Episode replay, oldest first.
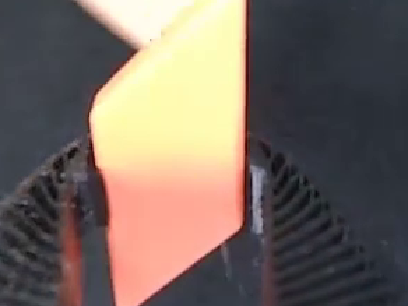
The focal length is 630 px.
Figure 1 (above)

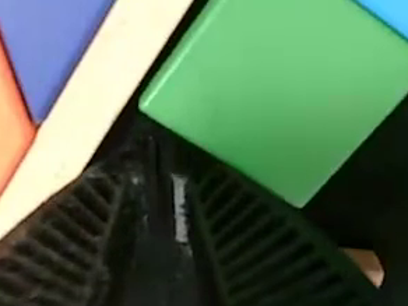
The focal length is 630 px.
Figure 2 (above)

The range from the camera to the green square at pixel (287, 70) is 4.3 in.
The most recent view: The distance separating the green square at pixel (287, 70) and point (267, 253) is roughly 1.2 in.
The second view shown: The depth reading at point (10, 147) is 4.5 in.
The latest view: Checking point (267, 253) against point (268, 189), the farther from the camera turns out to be point (268, 189).
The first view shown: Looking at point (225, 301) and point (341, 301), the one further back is point (225, 301).
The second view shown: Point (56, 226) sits 4.1 in from the camera.
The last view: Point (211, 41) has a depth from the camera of 4.2 in.
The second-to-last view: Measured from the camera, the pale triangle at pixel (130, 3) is 6.7 in away.
